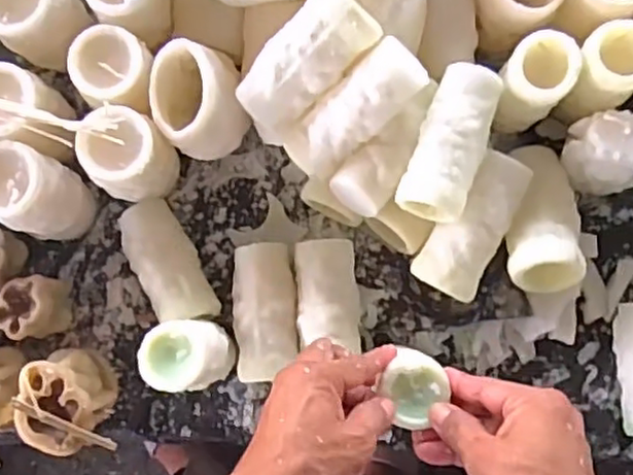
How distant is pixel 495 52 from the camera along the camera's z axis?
58.1cm

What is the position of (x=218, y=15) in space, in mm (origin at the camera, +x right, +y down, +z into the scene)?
(-84, -189, 586)

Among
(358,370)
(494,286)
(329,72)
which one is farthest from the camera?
(494,286)

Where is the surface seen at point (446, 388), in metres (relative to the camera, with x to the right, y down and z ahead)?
(0.089, 0.104, 0.485)

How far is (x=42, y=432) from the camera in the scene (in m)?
0.52

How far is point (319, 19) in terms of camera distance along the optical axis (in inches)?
19.82

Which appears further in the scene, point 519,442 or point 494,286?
point 494,286

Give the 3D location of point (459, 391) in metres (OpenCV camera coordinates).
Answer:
(0.096, 0.104, 0.477)

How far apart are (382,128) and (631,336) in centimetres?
25.3

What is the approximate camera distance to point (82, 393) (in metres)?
0.53

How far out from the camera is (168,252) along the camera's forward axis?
565 mm

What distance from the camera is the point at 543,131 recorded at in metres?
0.60

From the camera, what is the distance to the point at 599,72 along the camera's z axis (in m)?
0.51

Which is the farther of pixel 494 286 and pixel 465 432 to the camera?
pixel 494 286

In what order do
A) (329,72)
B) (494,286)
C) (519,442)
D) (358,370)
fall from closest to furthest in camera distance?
(519,442), (358,370), (329,72), (494,286)

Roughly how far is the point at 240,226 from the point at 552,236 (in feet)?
0.85

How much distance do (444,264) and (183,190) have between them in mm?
240

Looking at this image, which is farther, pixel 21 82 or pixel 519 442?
pixel 21 82

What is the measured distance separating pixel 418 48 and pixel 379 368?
0.26 metres

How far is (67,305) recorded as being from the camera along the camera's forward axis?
1.954ft

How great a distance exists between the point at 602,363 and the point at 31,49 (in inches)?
21.07

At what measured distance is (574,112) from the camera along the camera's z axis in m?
0.55

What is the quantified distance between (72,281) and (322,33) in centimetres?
31.0
